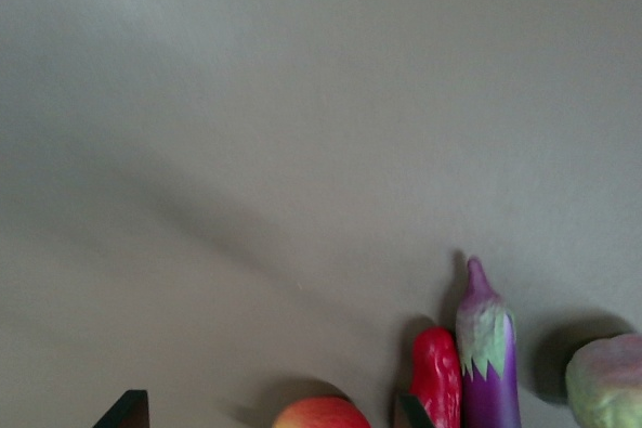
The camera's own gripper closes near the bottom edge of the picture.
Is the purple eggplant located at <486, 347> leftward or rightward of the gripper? right
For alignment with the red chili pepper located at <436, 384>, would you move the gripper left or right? right
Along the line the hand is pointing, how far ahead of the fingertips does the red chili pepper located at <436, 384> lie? 11.4 cm
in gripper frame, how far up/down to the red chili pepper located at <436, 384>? down: 3.2 cm
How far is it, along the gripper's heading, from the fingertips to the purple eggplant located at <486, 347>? 10.4 cm
